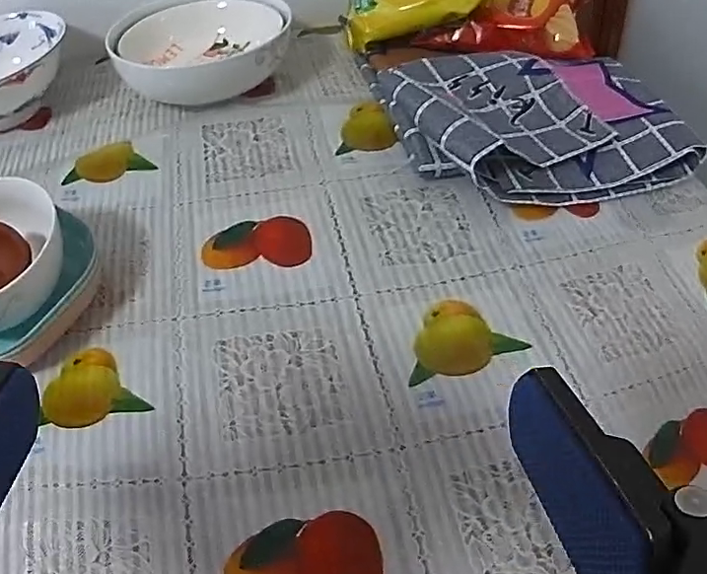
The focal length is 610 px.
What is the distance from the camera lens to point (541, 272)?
434 millimetres

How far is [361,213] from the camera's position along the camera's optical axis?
0.470 m

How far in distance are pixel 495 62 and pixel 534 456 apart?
1.642 ft

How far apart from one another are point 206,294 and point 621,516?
369mm

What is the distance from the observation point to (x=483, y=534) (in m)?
0.309

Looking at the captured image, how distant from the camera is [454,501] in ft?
1.059

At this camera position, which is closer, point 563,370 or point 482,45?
point 563,370

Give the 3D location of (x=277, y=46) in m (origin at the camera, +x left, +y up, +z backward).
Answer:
(0.069, 0.226, -0.539)

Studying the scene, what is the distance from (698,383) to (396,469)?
216 millimetres

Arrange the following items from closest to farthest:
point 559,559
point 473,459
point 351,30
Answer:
point 559,559, point 473,459, point 351,30

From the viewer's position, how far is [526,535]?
308 millimetres

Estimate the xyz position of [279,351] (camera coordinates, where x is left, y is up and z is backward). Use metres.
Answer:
(0.047, -0.042, -0.387)

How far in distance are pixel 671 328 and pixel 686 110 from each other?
1.290 feet

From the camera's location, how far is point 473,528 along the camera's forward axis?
312 millimetres

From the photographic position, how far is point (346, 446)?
0.344 metres

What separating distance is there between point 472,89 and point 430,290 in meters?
0.212

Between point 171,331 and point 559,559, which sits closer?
point 559,559

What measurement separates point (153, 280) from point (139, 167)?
13.5 centimetres

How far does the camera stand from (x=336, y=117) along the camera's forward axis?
0.558 meters

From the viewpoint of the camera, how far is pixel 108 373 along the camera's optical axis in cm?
37.1

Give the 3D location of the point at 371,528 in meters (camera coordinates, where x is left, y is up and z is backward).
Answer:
(-0.012, -0.131, -0.312)

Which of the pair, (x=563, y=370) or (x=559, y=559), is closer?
(x=559, y=559)

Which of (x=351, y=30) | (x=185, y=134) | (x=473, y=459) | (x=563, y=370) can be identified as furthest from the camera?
(x=351, y=30)
